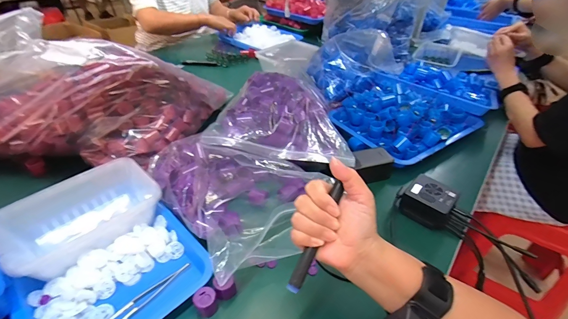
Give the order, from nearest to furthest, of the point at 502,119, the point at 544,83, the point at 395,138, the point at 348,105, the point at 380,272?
1. the point at 380,272
2. the point at 395,138
3. the point at 348,105
4. the point at 502,119
5. the point at 544,83

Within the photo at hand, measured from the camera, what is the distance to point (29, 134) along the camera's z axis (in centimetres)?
59.9

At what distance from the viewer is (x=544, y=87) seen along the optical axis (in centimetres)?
108.0

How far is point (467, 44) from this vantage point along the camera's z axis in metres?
1.18

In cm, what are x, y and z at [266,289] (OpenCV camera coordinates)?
(-2.7, 19.7, 44.9)

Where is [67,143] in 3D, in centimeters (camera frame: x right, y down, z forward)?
(-42.6, -3.1, 58.3)

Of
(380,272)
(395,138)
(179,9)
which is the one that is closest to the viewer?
(380,272)

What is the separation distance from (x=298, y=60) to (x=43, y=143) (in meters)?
0.71

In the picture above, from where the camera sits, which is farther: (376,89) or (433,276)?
(376,89)

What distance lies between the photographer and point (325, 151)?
569 mm

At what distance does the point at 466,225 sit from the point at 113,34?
278.6 centimetres

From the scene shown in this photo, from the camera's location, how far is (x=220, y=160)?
551 millimetres

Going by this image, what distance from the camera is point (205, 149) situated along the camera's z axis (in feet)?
1.76

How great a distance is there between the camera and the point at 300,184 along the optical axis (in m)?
0.57

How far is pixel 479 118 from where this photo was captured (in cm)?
76.7

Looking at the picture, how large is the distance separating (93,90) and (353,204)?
0.56m

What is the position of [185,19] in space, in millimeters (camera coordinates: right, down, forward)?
(-404, -576, 1212)

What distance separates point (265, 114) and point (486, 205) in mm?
832

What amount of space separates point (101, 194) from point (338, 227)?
0.45 metres

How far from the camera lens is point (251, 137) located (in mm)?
564

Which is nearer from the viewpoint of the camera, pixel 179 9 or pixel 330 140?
pixel 330 140

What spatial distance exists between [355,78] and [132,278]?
0.71m

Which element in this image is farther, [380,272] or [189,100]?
[189,100]
